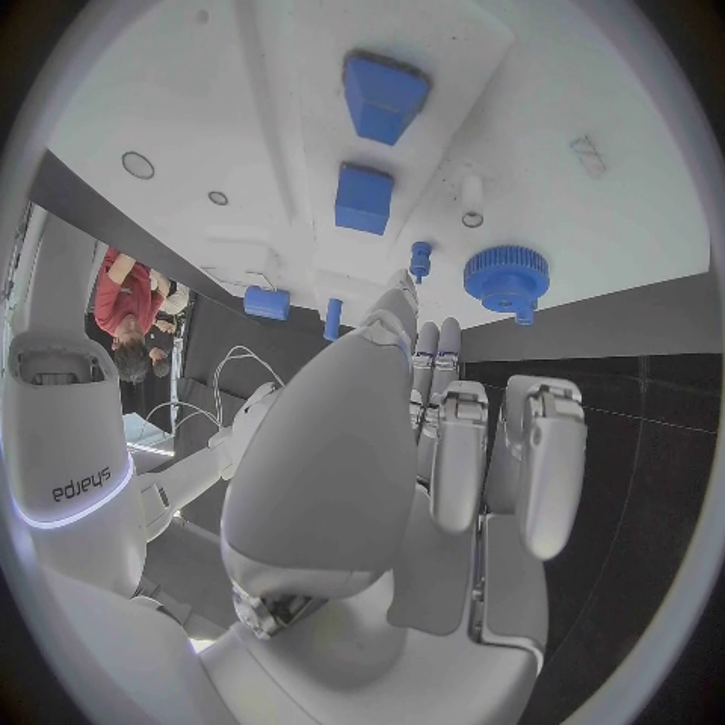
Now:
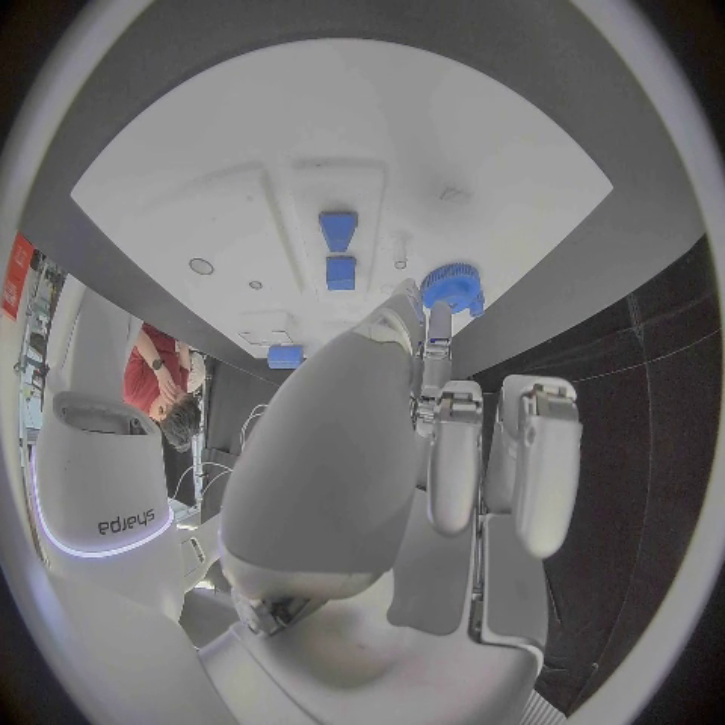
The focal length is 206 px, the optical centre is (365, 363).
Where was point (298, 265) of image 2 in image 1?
[288, 173]
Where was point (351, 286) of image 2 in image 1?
[376, 226]
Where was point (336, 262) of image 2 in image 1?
[358, 175]
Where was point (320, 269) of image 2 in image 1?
[328, 185]
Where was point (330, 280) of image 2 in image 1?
[342, 206]
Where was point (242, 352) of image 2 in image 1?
[216, 286]
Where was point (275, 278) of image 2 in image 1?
[249, 191]
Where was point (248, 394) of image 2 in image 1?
[229, 327]
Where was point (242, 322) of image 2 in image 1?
[207, 253]
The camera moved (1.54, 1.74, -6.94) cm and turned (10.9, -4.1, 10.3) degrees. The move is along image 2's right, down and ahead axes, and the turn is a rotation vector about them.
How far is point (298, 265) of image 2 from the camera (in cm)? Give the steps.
Same point in image 1: (288, 173)
Lens distortion: too large to triangulate
Depth ≈ 16.6 cm
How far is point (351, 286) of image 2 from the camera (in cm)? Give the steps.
Same point in image 1: (376, 226)
Lens distortion: too large to triangulate
Depth ≈ 15.3 cm
